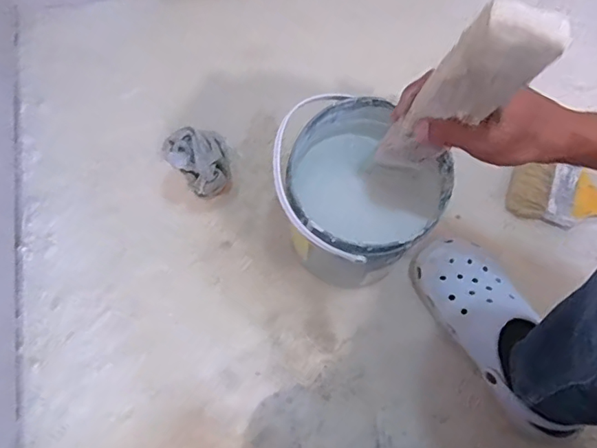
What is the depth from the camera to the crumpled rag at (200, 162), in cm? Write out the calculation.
Edge pixels: (176, 130), (225, 187)
Actual span across the view: about 9.6 cm
Span in the image = sqrt((225 - 176)^2 + (187 - 130)^2) = 75 px
Focal length: about 500 px
Depth = focal length * actual span / span in the image = 500 * 9.6 / 75 = 64.0 cm
